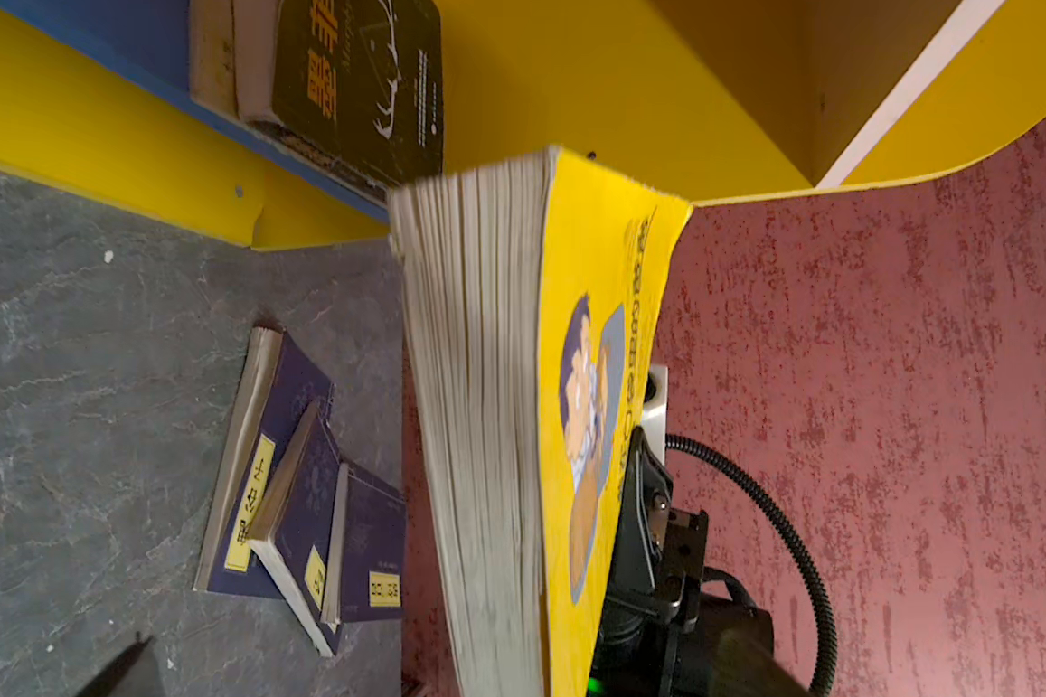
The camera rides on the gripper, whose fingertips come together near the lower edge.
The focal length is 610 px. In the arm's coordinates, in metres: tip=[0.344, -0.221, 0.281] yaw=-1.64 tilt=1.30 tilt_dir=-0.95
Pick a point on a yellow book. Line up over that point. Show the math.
Yellow book: pixel (532, 246)
Spot straight below the gripper: left of the image
Error right in the image ~ 0.016 m
Error up in the image ~ 0.068 m
Image right, in the arm's axes = (cos(yaw), sin(yaw)) = (cos(-1.64), sin(-1.64)) = (-0.069, -0.998)
Image up, in the arm's axes = (-sin(yaw), cos(yaw)) = (0.998, -0.069)
Move = error right * image right + error up * image up = 0.016 * (-0.069, -0.998) + 0.068 * (0.998, -0.069) = (0.067, -0.021) m
Target = tip + move = (0.344, -0.221) + (0.067, -0.021) = (0.411, -0.242) m
Length of the move = sqrt(0.067**2 + (-0.021)**2) = 0.070 m
Already lined up (within 0.02 m)? 0.070 >= 0.02, so no
